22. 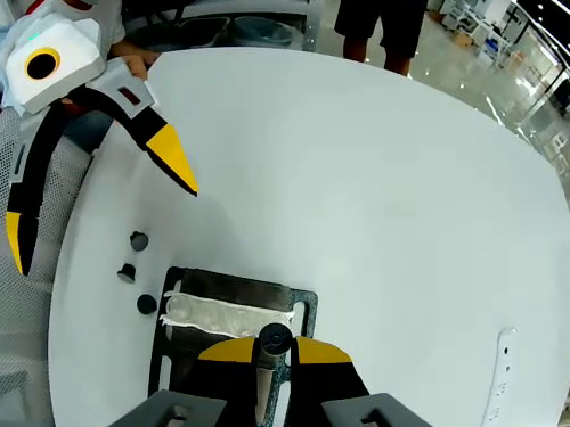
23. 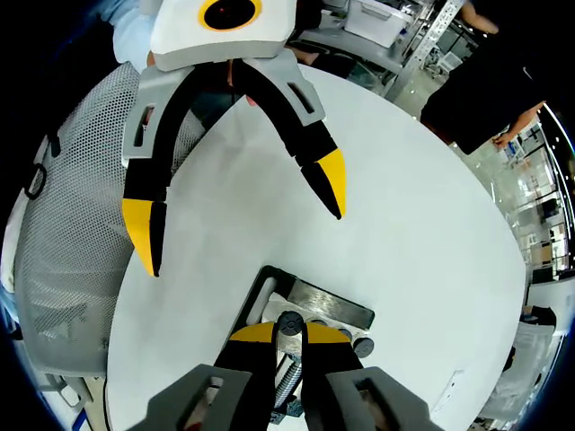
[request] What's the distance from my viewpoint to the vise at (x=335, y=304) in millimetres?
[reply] 149
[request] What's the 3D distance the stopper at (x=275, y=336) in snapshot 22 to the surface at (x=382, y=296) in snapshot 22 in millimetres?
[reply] 144
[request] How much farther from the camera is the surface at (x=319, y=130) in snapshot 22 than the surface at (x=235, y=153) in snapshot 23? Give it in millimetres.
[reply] 63
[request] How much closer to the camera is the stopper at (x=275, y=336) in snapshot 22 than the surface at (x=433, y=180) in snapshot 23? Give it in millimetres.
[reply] 146
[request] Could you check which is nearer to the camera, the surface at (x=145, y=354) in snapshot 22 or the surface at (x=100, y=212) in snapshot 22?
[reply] surface at (x=145, y=354) in snapshot 22
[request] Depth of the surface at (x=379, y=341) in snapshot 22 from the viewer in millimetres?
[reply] 194
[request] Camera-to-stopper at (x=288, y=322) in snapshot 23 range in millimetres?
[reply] 113
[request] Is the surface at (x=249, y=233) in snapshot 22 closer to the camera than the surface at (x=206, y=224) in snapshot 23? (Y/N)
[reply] N
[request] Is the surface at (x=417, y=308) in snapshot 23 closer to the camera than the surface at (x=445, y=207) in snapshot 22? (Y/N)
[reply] Y
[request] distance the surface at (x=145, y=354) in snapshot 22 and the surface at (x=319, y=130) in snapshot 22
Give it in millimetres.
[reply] 311
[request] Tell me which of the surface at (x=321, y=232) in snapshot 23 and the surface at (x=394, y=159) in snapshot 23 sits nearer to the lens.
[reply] surface at (x=321, y=232) in snapshot 23
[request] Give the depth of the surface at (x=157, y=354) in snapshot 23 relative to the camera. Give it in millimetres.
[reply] 150
